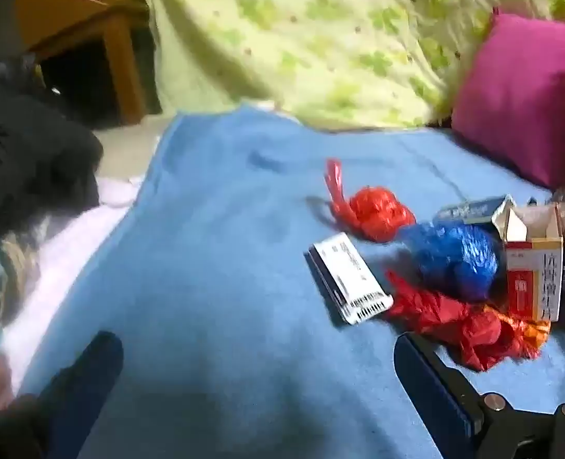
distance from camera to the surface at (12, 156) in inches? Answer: 15.0 inches
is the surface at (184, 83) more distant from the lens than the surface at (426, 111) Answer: Yes
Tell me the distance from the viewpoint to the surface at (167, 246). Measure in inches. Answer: 14.0 inches
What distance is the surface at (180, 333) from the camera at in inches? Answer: 9.3 inches
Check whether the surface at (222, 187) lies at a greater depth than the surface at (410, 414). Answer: Yes
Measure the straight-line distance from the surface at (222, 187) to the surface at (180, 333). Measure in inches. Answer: 10.7 inches
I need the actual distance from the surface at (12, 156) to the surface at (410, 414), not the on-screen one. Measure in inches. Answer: 24.3 inches
